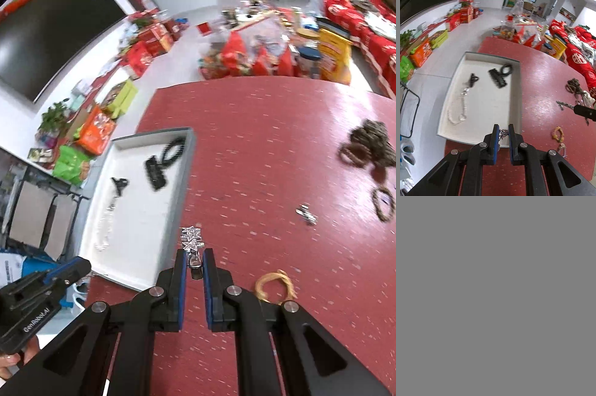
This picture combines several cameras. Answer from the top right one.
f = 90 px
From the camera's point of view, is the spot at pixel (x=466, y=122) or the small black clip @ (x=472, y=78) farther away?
the small black clip @ (x=472, y=78)
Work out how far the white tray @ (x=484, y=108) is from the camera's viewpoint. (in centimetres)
about 25.8 centimetres
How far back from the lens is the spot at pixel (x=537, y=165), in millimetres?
about 45 millimetres
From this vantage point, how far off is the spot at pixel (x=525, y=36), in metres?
about 0.698 metres
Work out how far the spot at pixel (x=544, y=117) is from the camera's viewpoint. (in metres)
about 0.279 metres
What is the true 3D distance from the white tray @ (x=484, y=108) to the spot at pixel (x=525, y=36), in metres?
about 0.792 metres
